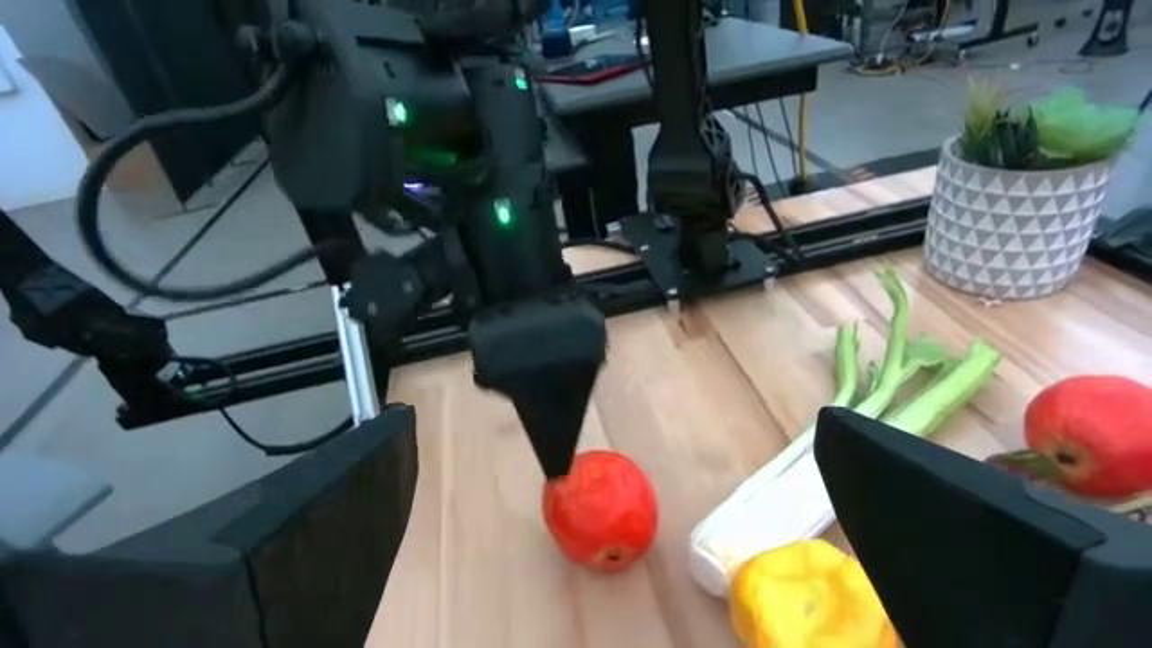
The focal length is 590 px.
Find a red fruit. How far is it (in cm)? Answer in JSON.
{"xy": [598, 501], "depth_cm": 35.2}
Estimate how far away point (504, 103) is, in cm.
25.7
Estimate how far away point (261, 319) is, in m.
2.528
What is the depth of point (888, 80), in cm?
389.2
